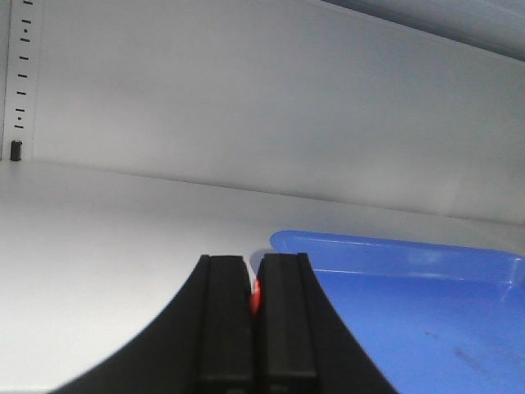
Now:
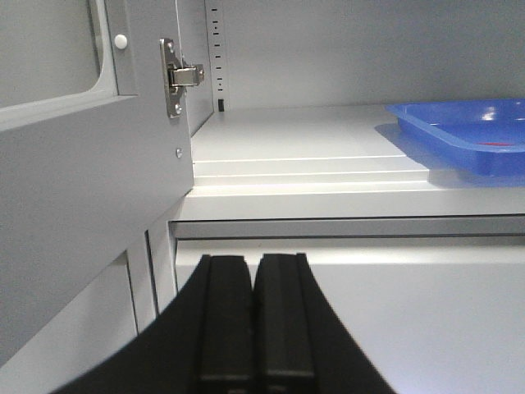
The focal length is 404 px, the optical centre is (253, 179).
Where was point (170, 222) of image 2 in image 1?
out of view
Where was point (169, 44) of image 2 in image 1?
out of view
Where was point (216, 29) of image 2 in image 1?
[26, 33]
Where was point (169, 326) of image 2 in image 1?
on the gripper
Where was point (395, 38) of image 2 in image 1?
[281, 113]
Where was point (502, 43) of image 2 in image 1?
[389, 144]
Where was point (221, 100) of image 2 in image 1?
[17, 143]
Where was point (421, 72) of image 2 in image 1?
[302, 159]
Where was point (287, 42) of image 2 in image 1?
[139, 81]
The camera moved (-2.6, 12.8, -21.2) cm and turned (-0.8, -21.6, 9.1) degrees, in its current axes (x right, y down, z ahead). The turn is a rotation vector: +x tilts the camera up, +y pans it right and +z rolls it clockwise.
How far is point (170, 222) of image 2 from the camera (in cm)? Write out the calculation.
Same point in image 1: out of view, so can't triangulate
Estimated depth ≈ 36.8 cm
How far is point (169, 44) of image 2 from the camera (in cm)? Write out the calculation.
Same point in image 1: out of view, so can't triangulate
Estimated depth ≈ 31.4 cm
